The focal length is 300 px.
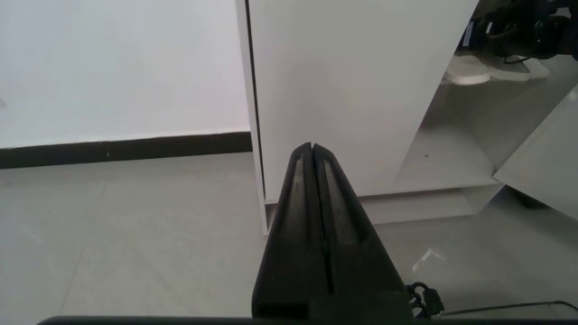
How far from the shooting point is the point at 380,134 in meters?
0.434

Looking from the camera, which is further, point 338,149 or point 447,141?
point 447,141

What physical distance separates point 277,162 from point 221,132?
0.326 metres

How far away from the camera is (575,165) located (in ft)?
1.523

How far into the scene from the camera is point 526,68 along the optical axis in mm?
437

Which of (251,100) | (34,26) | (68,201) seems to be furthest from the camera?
(68,201)

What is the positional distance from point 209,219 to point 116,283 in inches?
8.46

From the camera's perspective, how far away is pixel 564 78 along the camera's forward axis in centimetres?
43.2

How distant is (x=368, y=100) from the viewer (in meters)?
0.382

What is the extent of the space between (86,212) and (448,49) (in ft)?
2.499

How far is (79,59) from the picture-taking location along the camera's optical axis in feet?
1.854

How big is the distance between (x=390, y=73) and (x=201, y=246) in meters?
0.500

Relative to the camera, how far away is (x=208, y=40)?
1.844 ft

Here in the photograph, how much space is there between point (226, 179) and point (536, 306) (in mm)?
702

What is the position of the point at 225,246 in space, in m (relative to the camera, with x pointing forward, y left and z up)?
(0.630, 0.132, -0.173)

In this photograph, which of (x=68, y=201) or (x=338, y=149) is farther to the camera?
(x=68, y=201)

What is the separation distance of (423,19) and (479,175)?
39.7 centimetres

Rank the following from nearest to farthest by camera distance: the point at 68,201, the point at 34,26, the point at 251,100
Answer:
the point at 251,100 < the point at 34,26 < the point at 68,201

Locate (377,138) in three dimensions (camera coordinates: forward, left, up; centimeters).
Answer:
(44.0, -13.4, 3.9)

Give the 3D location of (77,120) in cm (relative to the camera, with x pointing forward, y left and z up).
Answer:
(66.3, 47.3, 10.0)

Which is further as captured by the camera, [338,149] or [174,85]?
[174,85]

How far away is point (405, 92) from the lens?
0.380 m

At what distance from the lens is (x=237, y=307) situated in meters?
0.559
